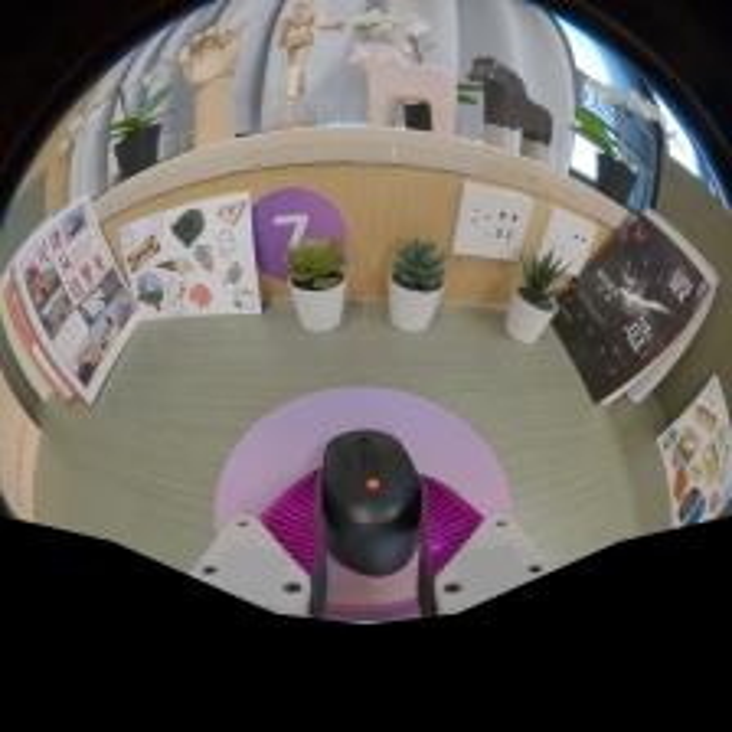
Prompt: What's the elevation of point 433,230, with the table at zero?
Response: It's 0.101 meters up.

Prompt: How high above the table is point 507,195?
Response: Its height is 0.160 meters.

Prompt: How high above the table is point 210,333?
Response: Its height is 0.000 meters.

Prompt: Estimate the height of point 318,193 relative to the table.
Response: It's 0.140 meters up.

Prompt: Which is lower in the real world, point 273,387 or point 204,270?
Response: Point 273,387 is lower.

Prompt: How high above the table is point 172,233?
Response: Its height is 0.119 meters.

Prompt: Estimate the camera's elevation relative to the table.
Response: It's 0.215 meters up.

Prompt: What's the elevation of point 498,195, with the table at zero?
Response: Its height is 0.157 meters.

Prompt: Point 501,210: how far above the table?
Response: It's 0.141 meters up.

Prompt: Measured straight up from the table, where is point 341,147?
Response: It's 0.191 meters up.

